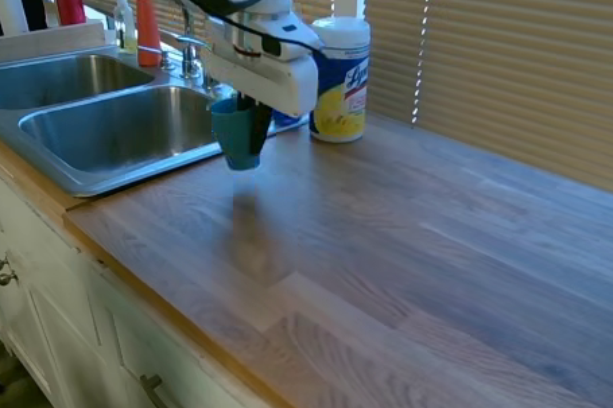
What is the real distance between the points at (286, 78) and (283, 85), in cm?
1.0
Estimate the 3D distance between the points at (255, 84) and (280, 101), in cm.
5.0
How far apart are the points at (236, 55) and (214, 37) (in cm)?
4.4
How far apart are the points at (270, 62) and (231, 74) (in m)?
0.10
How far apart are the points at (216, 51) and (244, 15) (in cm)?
11.7
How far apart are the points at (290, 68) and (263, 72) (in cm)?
6.4
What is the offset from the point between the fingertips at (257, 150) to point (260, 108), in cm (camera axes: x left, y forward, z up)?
-0.8, -6.2, 5.1
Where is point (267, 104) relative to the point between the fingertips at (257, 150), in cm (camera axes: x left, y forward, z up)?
-1.8, -7.0, 5.5
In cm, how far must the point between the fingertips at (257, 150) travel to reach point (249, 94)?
9.2
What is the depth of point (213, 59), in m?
0.76
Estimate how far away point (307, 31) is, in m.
0.67
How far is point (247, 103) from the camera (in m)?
0.76
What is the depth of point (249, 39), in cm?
66.1
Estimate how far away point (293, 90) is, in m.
0.68
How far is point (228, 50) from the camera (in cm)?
73.6
